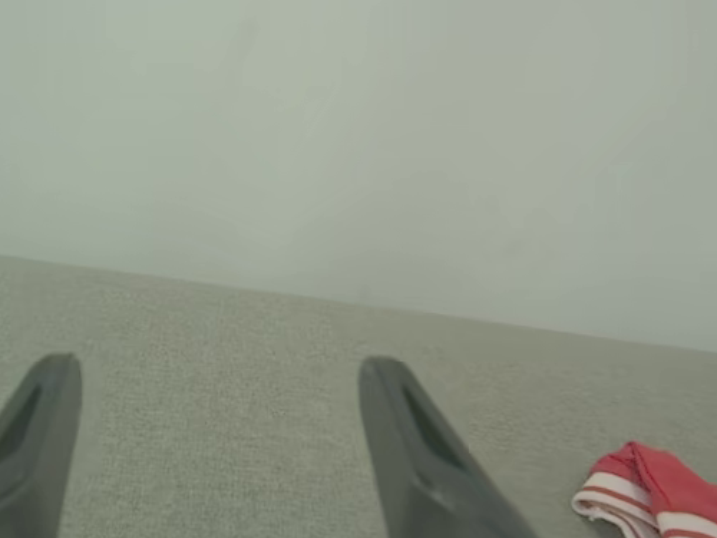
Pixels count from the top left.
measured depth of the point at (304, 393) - 33.7 cm
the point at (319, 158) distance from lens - 61.1 cm
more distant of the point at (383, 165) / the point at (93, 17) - The point at (383, 165)
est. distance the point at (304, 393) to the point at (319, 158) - 31.4 cm
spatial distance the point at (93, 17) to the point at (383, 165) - 26.3 cm
